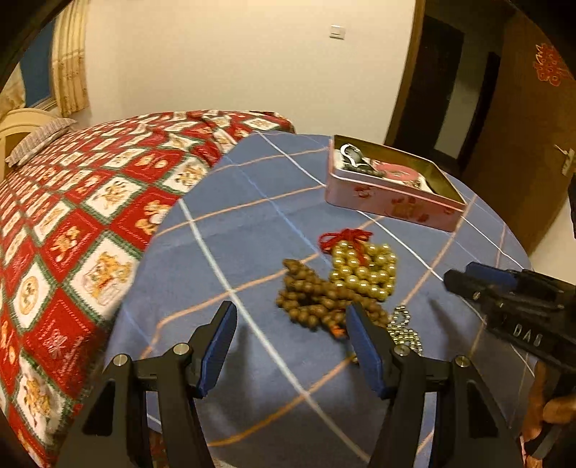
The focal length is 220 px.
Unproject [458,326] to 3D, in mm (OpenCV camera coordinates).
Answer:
(161, 74, 156)

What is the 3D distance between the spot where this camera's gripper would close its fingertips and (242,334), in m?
0.038

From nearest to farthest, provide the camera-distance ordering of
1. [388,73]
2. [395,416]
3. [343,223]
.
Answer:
[395,416] → [343,223] → [388,73]

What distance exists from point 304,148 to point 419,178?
0.726 feet

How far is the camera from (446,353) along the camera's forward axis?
0.138 metres

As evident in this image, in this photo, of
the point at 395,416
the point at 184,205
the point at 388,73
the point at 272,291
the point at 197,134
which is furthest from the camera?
the point at 388,73

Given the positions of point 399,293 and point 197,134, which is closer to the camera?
point 399,293

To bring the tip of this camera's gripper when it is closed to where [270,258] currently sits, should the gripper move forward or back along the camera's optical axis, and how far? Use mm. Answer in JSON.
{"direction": "forward", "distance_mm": 60}

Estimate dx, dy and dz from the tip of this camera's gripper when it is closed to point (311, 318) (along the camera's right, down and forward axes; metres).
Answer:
(0.014, 0.012, 0.012)

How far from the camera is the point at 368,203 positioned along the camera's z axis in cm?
25.3

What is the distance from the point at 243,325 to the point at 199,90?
1.749 meters

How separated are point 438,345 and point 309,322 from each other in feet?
0.390

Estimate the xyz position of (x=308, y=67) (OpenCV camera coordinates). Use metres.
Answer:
(0.114, -1.119, 1.036)

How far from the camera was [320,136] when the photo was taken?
423mm

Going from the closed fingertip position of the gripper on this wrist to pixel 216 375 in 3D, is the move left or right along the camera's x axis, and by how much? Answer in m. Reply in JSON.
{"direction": "left", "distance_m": 0.029}

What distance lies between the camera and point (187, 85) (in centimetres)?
119.8

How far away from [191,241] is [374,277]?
6.33 inches

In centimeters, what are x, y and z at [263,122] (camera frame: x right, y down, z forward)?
(-6.8, -31.9, 49.4)

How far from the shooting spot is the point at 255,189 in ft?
0.846

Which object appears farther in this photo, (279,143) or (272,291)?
(279,143)

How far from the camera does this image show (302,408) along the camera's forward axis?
106mm

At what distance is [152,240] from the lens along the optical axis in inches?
7.05

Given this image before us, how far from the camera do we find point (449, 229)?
0.254 meters

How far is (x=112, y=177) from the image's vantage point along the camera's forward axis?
0.843 feet

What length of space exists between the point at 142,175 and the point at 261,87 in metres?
1.324

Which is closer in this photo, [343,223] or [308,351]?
[308,351]
